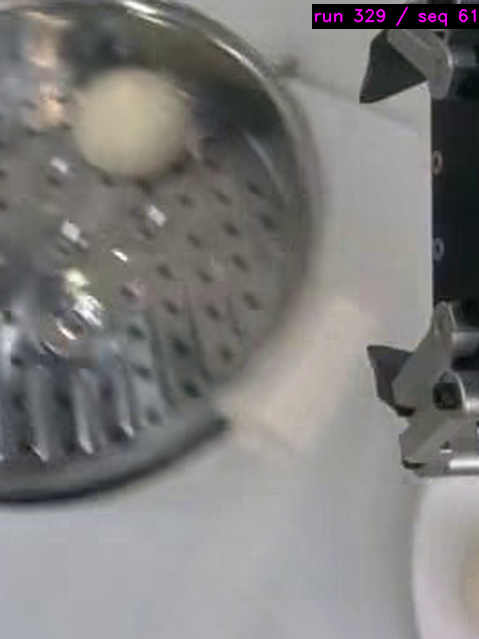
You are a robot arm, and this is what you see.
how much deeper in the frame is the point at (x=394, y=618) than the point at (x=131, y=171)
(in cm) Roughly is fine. 7cm
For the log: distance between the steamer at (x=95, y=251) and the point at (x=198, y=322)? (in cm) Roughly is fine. 8cm
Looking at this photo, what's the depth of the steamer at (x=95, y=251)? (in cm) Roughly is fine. 36cm
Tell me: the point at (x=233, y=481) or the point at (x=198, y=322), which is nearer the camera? the point at (x=198, y=322)
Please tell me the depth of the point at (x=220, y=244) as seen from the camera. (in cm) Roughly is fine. 36cm
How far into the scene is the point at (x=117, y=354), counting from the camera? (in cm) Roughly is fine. 34cm
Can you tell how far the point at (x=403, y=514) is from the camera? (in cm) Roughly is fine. 46cm
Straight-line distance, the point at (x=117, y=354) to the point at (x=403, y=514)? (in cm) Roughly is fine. 26cm
